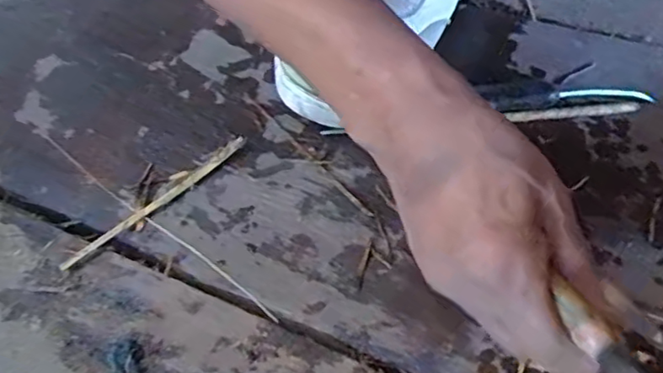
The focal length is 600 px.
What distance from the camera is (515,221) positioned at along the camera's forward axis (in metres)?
0.23

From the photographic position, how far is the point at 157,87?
1.316 feet

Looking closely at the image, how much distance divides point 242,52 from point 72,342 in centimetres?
20.9

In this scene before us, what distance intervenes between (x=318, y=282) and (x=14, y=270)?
168mm

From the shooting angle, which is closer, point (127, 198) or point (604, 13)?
point (127, 198)

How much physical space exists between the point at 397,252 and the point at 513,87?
0.427 feet

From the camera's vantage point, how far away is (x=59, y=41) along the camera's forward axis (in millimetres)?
432

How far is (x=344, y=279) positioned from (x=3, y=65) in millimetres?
287

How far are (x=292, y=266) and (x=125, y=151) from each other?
13.3cm

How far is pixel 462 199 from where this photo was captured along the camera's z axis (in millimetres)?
232

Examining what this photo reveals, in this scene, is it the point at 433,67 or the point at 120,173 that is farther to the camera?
the point at 120,173

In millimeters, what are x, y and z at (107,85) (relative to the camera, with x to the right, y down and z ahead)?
(-150, -68, 406)

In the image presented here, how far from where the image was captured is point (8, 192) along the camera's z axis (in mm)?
367

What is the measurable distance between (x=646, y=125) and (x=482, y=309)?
0.19 metres

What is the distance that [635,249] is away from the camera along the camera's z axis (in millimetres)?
314

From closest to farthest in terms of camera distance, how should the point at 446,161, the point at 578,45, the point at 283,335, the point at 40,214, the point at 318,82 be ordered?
the point at 446,161 < the point at 318,82 < the point at 283,335 < the point at 40,214 < the point at 578,45

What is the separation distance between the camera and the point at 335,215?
33.8 cm

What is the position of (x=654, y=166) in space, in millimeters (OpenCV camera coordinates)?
(180, -11, 336)

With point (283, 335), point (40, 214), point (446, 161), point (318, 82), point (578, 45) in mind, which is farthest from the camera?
point (578, 45)

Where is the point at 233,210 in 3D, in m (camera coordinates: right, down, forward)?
(-0.056, 0.014, 0.346)

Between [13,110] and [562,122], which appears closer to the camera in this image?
[562,122]

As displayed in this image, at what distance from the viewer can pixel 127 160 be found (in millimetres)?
367

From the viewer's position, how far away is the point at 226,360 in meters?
0.30
